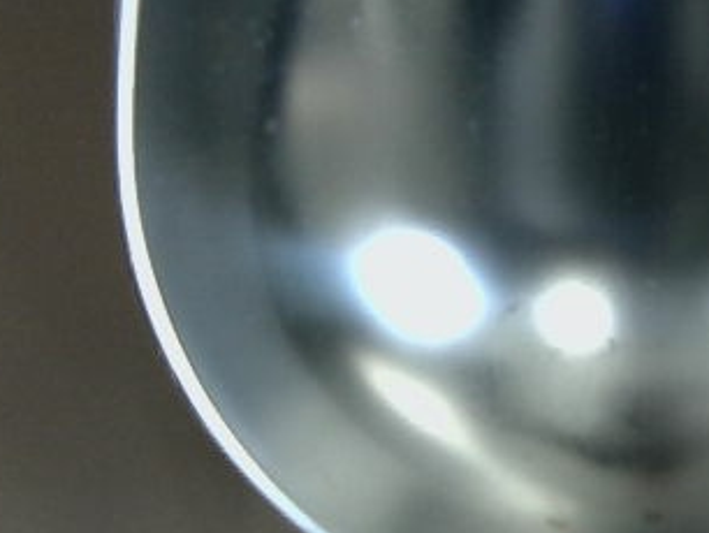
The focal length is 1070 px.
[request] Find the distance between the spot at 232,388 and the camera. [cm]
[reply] Approx. 12.3 centimeters.
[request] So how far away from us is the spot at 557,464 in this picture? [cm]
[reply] Approx. 11.9 centimeters.
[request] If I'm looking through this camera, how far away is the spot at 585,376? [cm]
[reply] Approx. 12.2 centimeters.
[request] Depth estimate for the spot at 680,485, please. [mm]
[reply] Approx. 117 millimeters.
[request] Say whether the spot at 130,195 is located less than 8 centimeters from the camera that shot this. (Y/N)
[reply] N.
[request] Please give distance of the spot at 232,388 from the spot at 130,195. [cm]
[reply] Approx. 2.5 centimeters.
